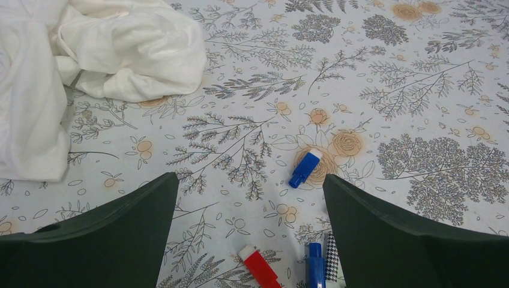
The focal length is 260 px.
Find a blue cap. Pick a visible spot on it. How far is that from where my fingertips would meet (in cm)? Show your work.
Where the fingertips would meet: pixel (251, 179), depth ≈ 14.9 cm
Blue cap: pixel (305, 168), depth ≈ 21.9 cm
Ahead = object depth - fingertip depth = 21.9 - 14.9 = 7.0 cm
Right of the fingertips ≈ 4.4 cm
Down from the fingertips ≈ 0.0 cm
Total distance = √(ahead² + right² + down²) = √(7.0² + 4.4² + 0.0²) = 8.3 cm
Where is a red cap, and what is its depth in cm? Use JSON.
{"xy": [259, 266], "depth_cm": 18.0}
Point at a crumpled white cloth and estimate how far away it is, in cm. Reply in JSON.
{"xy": [90, 54], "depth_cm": 22.0}
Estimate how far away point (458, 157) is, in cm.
24.4
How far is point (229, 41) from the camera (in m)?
0.31
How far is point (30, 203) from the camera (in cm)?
20.7
